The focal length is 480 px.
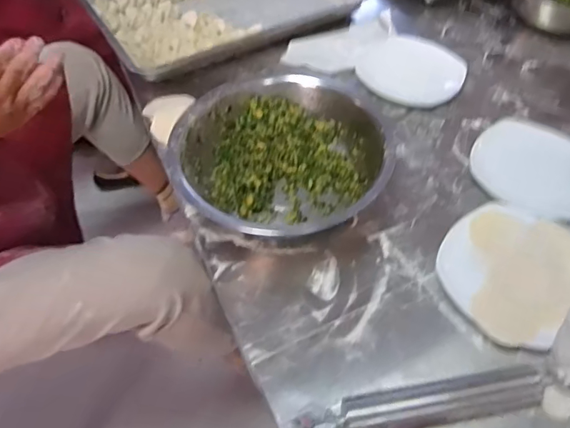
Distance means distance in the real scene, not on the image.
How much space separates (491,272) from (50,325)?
0.54 m

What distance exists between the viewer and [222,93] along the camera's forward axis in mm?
691

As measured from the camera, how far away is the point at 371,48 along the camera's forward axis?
2.844ft

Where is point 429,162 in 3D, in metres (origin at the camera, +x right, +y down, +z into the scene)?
(0.226, -0.081, 0.705)

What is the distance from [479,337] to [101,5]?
3.002 ft

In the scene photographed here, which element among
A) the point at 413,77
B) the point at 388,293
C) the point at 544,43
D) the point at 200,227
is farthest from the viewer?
the point at 544,43

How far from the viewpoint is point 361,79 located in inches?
32.29

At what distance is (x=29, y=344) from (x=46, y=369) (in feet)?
2.05

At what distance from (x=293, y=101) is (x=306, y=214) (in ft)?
0.62

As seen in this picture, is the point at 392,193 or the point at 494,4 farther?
the point at 494,4

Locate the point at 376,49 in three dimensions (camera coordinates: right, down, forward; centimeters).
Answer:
(17.6, -31.3, 86.5)

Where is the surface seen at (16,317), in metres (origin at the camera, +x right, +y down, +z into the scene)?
(-0.316, 0.121, 0.635)

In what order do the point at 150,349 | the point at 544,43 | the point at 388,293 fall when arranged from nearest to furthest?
the point at 388,293 < the point at 544,43 < the point at 150,349

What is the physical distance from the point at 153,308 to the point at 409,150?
0.42 metres

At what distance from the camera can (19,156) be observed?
2.661 feet

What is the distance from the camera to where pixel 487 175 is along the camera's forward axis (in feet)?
2.17

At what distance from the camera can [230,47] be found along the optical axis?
85.6cm

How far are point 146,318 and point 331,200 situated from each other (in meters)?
0.28

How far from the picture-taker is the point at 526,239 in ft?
1.92

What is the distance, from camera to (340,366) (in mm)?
527

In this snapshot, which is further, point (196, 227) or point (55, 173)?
point (55, 173)

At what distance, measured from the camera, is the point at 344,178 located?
672mm

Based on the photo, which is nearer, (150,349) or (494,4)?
(494,4)
